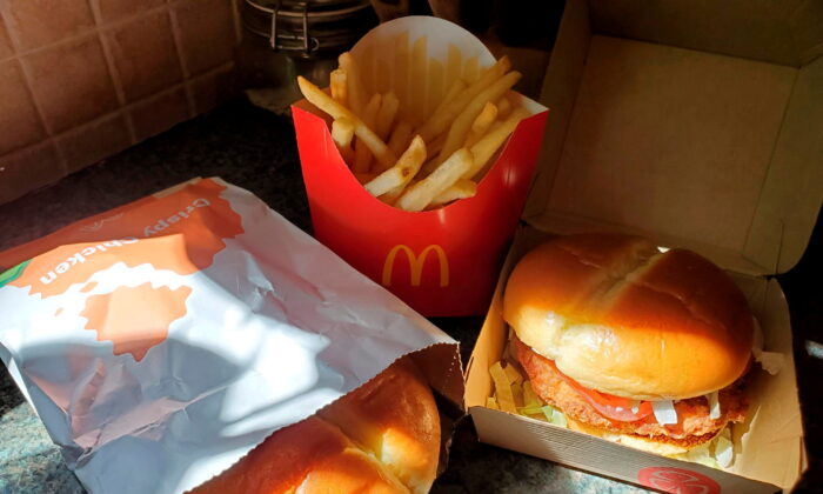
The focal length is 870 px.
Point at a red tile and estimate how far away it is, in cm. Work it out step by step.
Position in the image: (72, 82)
Edge pixels: (61, 45), (81, 122)
Span in pixels = √((81 - 61)² + (122 - 45)²) = 80 px
Physical span ≈ 7.5 cm
Distance = focal length · physical span / span in pixels = 870 · 7.5 / 80 = 81.6 cm
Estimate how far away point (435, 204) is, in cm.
64.8
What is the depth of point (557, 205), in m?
0.75
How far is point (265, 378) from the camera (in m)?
0.53
